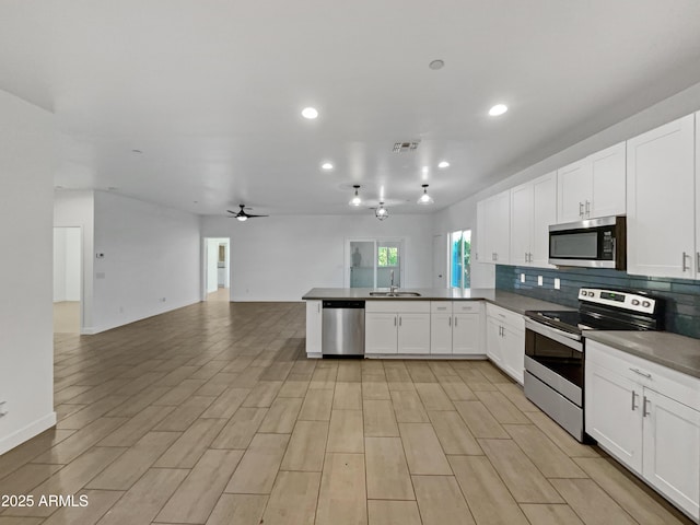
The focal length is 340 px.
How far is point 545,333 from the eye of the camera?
2973mm

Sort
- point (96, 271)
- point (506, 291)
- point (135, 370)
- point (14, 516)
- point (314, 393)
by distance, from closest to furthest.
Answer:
point (14, 516) < point (314, 393) < point (135, 370) < point (506, 291) < point (96, 271)

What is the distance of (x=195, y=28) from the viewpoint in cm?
177

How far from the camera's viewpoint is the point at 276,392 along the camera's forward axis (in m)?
3.52

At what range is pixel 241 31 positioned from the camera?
1789 mm

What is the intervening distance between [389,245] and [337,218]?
177 cm

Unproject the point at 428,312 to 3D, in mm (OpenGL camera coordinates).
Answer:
(1064, -677, -4566)

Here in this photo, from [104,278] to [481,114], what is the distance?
6.88m

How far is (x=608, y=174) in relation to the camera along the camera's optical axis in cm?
264

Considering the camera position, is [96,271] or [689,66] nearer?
[689,66]

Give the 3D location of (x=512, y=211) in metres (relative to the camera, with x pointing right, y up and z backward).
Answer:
(2.03, 0.63, -4.19)

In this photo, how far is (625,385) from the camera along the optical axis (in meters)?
2.12

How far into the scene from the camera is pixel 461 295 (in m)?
4.63

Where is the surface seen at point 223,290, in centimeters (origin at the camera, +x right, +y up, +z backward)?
(-505, -111, -1341)

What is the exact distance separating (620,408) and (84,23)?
3828 millimetres

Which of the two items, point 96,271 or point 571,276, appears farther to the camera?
point 96,271

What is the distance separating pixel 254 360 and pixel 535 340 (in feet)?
11.2

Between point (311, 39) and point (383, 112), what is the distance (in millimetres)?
1055

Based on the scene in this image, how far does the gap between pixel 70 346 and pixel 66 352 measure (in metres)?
0.42

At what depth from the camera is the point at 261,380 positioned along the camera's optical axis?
3861 millimetres

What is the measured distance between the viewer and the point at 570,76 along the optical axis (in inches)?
87.4

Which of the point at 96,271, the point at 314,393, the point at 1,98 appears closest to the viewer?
the point at 1,98

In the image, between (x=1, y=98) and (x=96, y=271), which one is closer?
(x=1, y=98)
